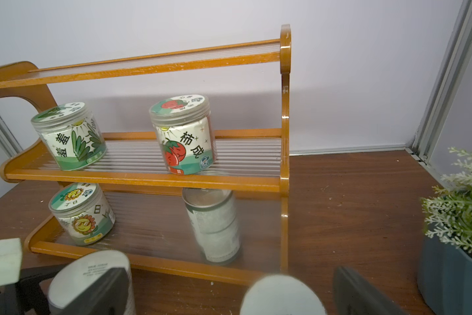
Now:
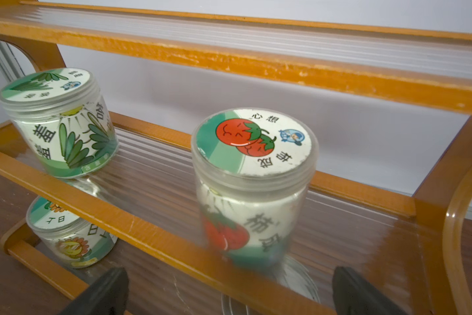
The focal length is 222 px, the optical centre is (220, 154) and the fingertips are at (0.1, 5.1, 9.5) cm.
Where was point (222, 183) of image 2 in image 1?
[164, 120]
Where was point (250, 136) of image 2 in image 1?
[176, 103]
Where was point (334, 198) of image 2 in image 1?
[242, 138]
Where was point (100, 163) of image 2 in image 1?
[97, 157]
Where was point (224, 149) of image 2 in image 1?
[164, 109]
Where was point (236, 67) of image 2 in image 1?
[158, 69]
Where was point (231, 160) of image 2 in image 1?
[167, 111]
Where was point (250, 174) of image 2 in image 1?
[175, 113]
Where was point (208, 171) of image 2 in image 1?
[157, 117]
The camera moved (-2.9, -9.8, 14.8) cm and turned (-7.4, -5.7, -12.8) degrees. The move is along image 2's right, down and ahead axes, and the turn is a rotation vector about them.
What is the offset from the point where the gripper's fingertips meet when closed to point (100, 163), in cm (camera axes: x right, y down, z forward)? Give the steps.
In image 1: (97, 157)
Lens distortion: small
With the camera's turn undone = (97, 157) rotated by (7.4, 5.7, 12.8) degrees = (128, 105)
Disparity in y = 105 - 163 = -58 px
Pixels from centre = 105 - 154 = -49 px
Depth = (focal length * move down - pixels from centre * move ahead) / disparity = (222 * (-9.8) - (-49) * 14.8) / (-58) = (-2175.6 - (-725.2)) / (-58) = -1450.4 / (-58) = 25.0 cm
Right of the camera = (x - centre x) * depth / focal length = (100 - 220) * 25.0 / 222 = -13.5 cm
Down from the camera = (y - centre y) * depth / focal length = (163 - 154) * 25.0 / 222 = 1.0 cm
Offset = (right, down, depth) - fingertips = (-13.5, 1.0, 25.0) - (0.1, 5.1, 9.5) = (-13.6, -4.1, 15.5) cm
Between the fingers? no
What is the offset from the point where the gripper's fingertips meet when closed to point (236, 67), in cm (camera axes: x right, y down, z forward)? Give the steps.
In image 1: (158, 69)
Lens distortion: small, but non-square pixels can throw off triangulation
Depth by eye: about 9.8 cm
Right of the camera: about 0.7 cm
Down from the camera: about -3.6 cm
Offset = (right, down, depth) - fingertips = (0.7, -3.6, 9.8) - (0.1, 5.1, 9.5) = (0.6, -8.7, 0.3) cm
Between the fingers? no
